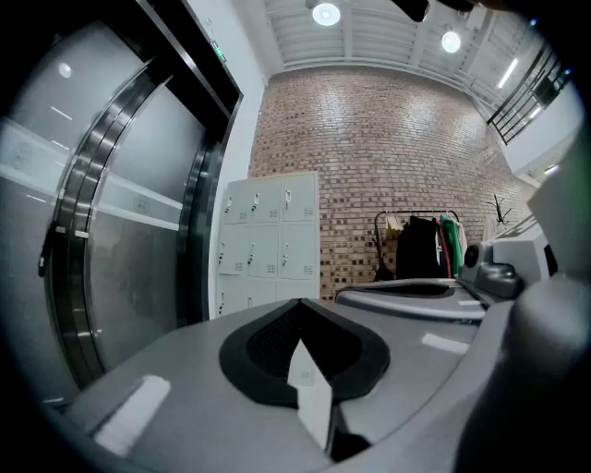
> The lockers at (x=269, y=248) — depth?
109.2 cm
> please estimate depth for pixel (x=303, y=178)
114.3 cm
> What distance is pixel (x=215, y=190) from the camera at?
115.0 cm
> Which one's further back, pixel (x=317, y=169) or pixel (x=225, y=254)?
pixel (x=317, y=169)
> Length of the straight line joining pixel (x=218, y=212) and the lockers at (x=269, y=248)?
62.8 cm
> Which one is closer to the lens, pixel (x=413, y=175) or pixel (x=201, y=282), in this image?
pixel (x=201, y=282)
